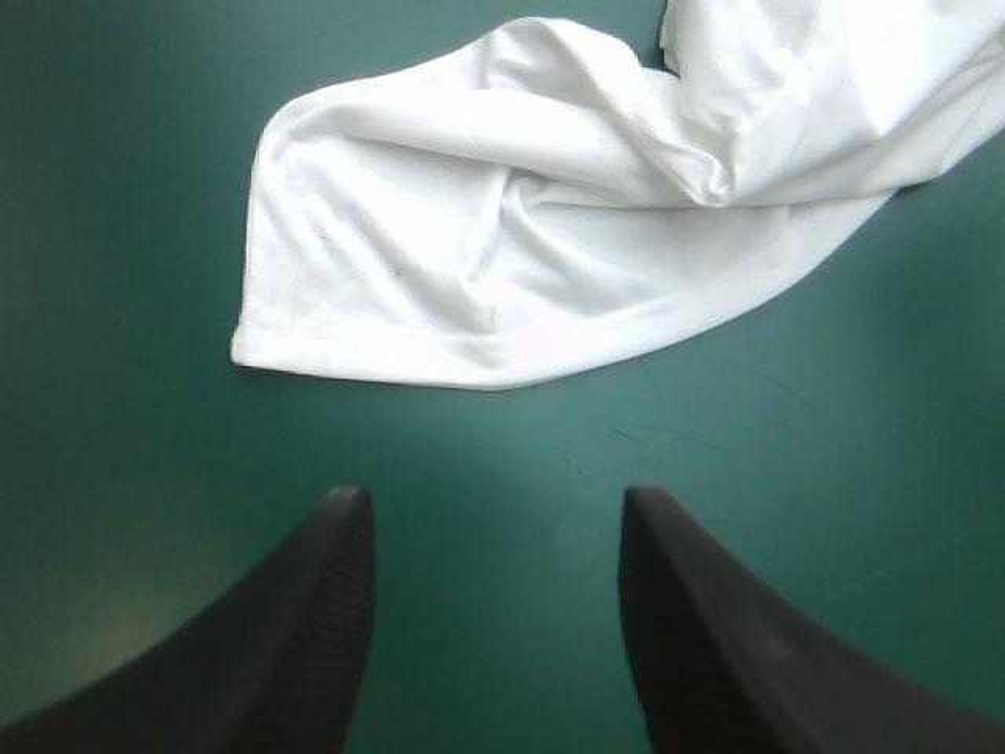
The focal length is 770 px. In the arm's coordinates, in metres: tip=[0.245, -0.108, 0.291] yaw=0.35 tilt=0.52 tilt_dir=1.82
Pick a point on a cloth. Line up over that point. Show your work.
Cloth: at (525, 208)
Where the gripper would land: (474, 492)
Error right in the picture ~ 0.025 m
Error up in the picture ~ 0.124 m
Picture right, in the arm's axes = (cos(yaw), sin(yaw)) = (cos(0.35), sin(0.35)) = (0.939, 0.343)
Picture up, in the arm's axes = (-sin(yaw), cos(yaw)) = (-0.343, 0.939)
Move = error right * picture right + error up * picture up = 0.025 * (0.939, 0.343) + 0.124 * (-0.343, 0.939) = (-0.019, 0.125) m
New position = tip + move = (0.245, -0.108) + (-0.019, 0.125) = (0.226, 0.017) m
Length of the move = sqrt((-0.019)**2 + 0.125**2) = 0.126 m
Lined up already (within 0.02 m)? 0.126 >= 0.02, so no
